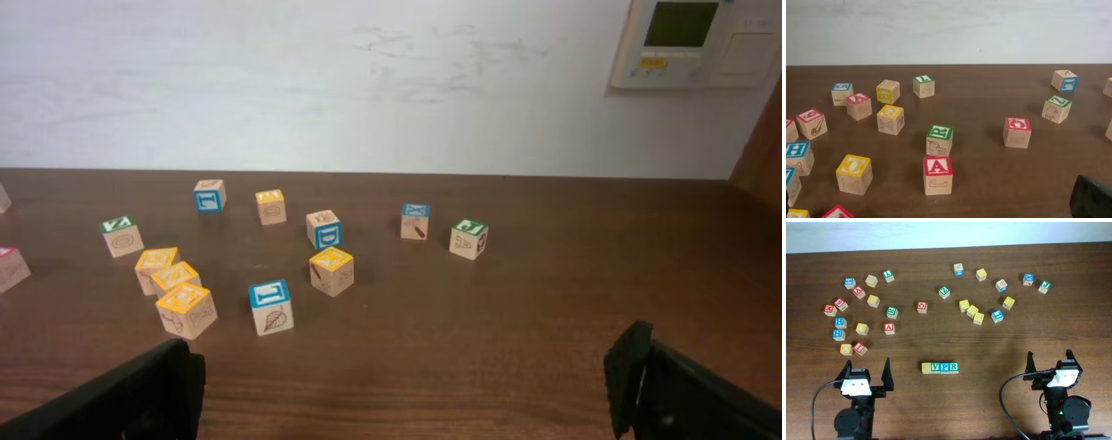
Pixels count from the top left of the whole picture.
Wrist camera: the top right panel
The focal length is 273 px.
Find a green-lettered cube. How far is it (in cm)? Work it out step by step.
Location: (939, 139)
Edge pixels: (926, 140), (952, 140)
Span in pixels = 952 − 926 = 26 px
True span ≈ 3.2 cm
Distance = focal length × true span / span in pixels = 273 × 3.2 / 26 = 33.6 cm
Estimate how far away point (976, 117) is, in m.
0.434
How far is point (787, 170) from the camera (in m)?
0.293
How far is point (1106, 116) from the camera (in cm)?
43.6
